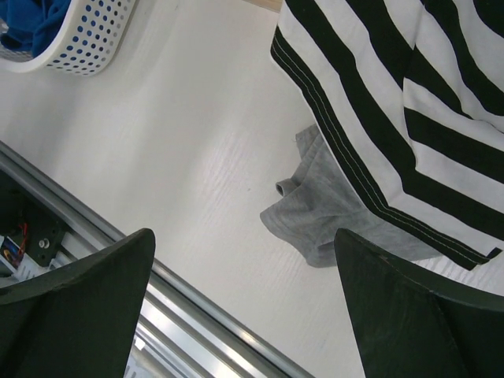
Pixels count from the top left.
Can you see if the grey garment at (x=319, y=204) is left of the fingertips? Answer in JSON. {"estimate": false}
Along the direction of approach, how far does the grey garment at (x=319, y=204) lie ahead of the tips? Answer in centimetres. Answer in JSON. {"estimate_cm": 9}
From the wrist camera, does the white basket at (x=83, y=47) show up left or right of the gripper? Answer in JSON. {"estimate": "left"}
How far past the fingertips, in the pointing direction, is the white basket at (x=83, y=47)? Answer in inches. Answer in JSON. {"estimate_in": 10}
